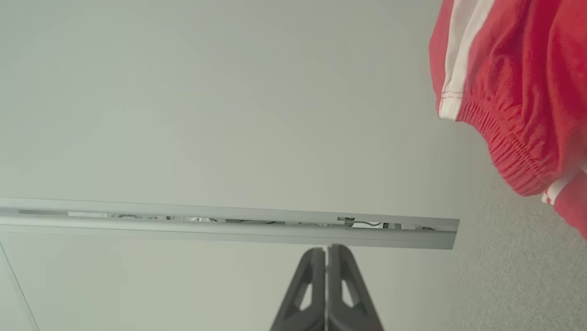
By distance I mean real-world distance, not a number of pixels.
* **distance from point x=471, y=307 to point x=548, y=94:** 20.8 centimeters
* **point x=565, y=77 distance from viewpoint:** 20.3 centimeters
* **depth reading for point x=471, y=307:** 33.0 centimeters
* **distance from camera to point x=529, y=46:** 22.0 centimeters
